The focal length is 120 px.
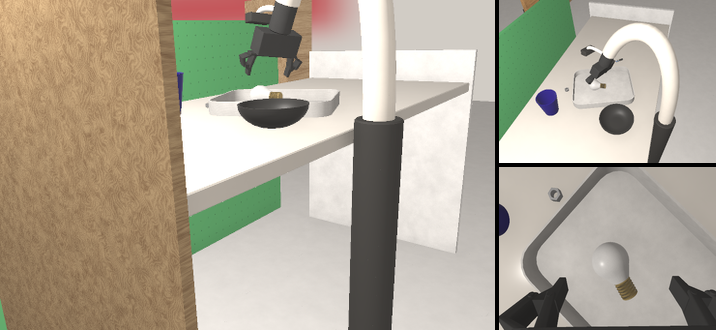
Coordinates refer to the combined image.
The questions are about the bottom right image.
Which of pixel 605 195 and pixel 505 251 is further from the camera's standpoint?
pixel 505 251

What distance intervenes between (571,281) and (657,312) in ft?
0.511

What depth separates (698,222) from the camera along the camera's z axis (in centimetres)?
15.5

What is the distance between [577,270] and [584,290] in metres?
0.038

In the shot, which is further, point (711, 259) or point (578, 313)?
point (578, 313)

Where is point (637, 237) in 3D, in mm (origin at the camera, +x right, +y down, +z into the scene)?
(48, -18, 195)

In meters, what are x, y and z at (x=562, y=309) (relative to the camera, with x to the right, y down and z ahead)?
(-0.073, 0.099, 0.195)

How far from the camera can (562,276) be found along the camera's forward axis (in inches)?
8.50

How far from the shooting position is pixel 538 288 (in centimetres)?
19.2

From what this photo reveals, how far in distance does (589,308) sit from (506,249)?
0.191 metres

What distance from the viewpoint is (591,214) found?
0.201 m

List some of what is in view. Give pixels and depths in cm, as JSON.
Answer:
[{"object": "bulb", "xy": [614, 268], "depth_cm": 15.0}, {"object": "nut", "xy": [552, 193], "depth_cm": 20.6}, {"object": "tray", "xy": [646, 239], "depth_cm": 19.4}]

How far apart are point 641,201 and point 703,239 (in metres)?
0.104

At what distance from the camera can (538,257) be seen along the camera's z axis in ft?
0.718

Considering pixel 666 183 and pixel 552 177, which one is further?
pixel 552 177

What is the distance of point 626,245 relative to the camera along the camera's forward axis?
198 millimetres

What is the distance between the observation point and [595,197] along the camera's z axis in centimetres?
19.9

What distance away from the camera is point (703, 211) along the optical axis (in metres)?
0.183
